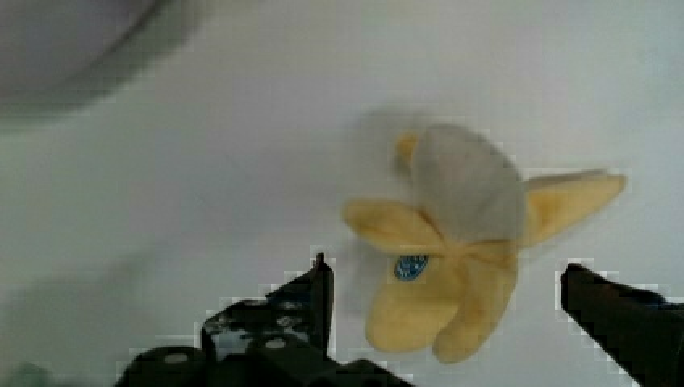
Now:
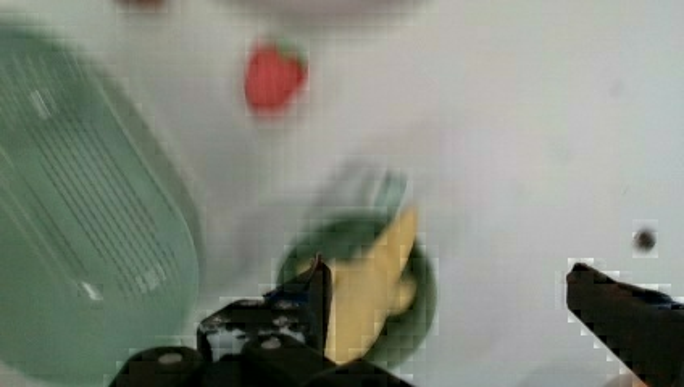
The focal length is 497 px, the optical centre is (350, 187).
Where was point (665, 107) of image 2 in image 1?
out of view
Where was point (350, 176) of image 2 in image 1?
out of view
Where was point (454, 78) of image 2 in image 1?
out of view
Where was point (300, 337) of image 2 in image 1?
on the gripper
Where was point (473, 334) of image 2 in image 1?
out of view
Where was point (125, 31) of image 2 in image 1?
out of view
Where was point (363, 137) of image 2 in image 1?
out of view
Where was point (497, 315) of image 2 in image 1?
out of view
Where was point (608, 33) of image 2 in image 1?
out of view
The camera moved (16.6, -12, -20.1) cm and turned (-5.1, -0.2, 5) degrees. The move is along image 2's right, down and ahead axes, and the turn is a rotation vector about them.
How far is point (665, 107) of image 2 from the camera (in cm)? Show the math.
Same point in image 1: out of view, so can't triangulate
Estimated depth ≈ 41.4 cm
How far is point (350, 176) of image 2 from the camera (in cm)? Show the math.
Same point in image 1: out of view, so can't triangulate
Estimated depth ≈ 42.3 cm
